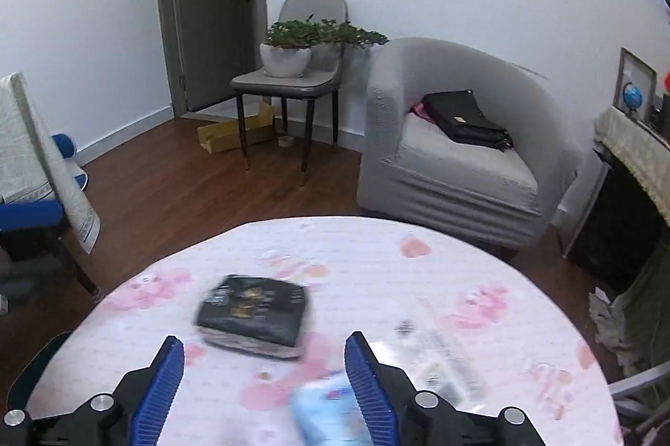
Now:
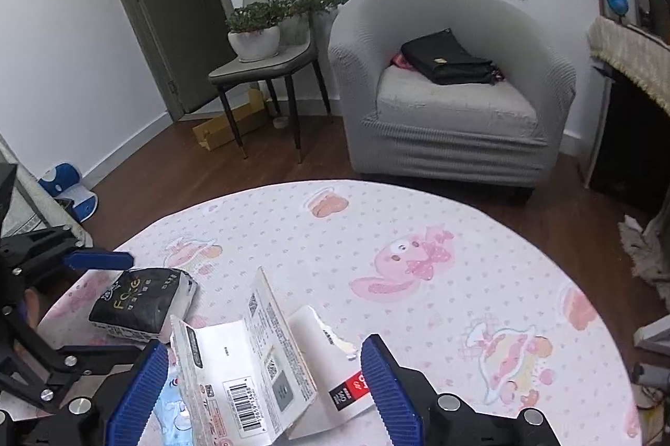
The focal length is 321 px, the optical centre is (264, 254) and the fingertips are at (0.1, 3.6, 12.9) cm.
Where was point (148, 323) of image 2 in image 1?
[283, 336]
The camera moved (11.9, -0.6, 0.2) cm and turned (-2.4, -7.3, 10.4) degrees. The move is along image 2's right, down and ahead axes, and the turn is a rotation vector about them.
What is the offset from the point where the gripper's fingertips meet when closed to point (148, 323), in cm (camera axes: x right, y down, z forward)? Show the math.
Match in image 1: (283, 336)
Lens distortion: small
Without the rotation = (283, 336) rotated by (2.4, 7.3, -10.4) degrees = (338, 315)
Parallax in x = 338 - 148 = 190 px
Pixels from centre = 338 - 264 = 74 px
Depth = (focal length * move right - pixels from centre * move ahead) / parallax = (321 * 11.9 - 74 * 0.2) / 190 = (3819.9 - 14.8) / 190 = 3805.1 / 190 = 20.0 cm
Right of the camera ~ -7.7 cm
Down from the camera ~ 4.6 cm
Offset = (right, down, depth) - fingertips = (-7.7, 4.6, 20.0) - (0.1, 3.6, 12.9) = (-7.8, 1.0, 7.1) cm
Between the fingers? no
